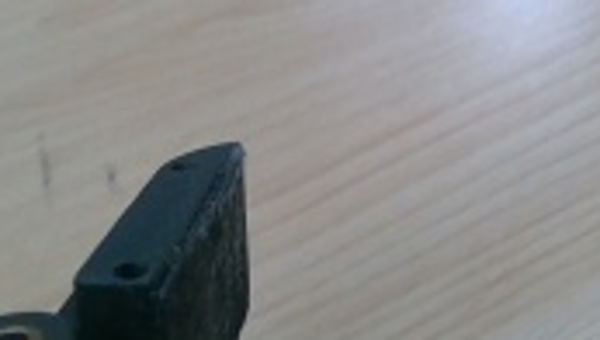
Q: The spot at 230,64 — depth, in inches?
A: 11
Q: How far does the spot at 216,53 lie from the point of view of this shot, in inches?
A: 11
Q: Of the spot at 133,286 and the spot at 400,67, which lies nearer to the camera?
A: spot at 133,286
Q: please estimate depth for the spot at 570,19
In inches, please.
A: 10
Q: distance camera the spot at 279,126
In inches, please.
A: 10
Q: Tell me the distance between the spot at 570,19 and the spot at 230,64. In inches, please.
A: 5
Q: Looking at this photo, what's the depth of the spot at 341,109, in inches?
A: 10
